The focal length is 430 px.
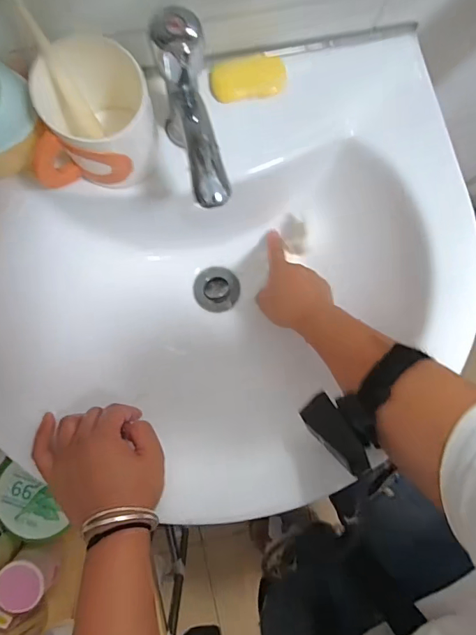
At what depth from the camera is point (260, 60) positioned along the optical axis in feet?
1.367

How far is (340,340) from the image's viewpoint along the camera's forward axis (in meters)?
0.407

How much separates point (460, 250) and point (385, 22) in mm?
244

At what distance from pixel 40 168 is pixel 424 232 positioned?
362 millimetres

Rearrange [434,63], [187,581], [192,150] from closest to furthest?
1. [192,150]
2. [434,63]
3. [187,581]

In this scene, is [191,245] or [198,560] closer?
[191,245]

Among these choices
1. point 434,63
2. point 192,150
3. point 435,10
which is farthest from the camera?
point 434,63

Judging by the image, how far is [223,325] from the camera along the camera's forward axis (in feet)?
1.817

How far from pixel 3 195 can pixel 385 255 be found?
388mm

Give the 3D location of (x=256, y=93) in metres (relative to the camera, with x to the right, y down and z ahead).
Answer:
(0.019, -0.225, 0.430)

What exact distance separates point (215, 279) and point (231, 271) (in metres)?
0.023

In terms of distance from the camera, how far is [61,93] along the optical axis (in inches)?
13.36

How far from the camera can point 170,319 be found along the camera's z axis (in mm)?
548

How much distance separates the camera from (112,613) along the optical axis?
292 mm

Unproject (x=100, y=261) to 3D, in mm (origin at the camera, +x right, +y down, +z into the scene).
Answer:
(-159, -65, 493)

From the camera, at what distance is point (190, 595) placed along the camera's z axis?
1063mm

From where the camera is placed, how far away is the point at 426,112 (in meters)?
0.429

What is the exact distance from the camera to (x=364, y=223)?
0.478 metres

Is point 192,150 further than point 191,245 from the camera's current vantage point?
No

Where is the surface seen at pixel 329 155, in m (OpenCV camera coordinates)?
(0.100, -0.178, 0.469)

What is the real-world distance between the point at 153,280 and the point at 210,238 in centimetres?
9.0

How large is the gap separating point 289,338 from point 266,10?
1.013ft

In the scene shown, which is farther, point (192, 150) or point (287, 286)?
point (287, 286)
